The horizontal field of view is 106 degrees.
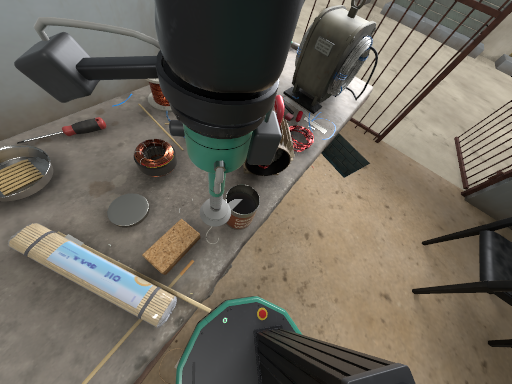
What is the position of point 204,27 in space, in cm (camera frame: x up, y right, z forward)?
(5.7, -1.8, 6.6)

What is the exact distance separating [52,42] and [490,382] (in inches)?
85.26

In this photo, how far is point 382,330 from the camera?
115.6 cm

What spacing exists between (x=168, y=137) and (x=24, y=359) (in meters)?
0.556

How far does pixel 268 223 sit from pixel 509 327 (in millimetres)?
1811

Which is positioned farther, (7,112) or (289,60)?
(7,112)

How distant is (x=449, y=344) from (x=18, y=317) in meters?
1.974

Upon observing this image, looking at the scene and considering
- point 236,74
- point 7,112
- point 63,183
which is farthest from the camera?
point 7,112

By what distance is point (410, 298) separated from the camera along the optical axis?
1.291 metres

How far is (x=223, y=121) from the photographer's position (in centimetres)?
10.2

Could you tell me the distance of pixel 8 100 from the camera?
1.201 m

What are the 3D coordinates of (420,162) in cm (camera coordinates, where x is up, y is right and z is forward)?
(32.4, 180.5, 209.9)

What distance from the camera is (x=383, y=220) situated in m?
1.585

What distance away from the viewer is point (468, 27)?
189.69 inches

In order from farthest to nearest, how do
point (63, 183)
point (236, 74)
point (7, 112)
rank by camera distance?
point (7, 112), point (63, 183), point (236, 74)

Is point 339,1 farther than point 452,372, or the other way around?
point 339,1

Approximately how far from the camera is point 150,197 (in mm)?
505

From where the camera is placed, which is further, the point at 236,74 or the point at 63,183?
the point at 63,183

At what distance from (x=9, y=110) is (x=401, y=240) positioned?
9.519 feet

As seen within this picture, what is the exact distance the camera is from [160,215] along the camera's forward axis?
0.486m

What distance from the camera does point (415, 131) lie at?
2411 millimetres

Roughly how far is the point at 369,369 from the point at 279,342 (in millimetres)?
337

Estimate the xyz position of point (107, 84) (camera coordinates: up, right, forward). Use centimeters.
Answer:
(88.7, -122.5, 157.8)
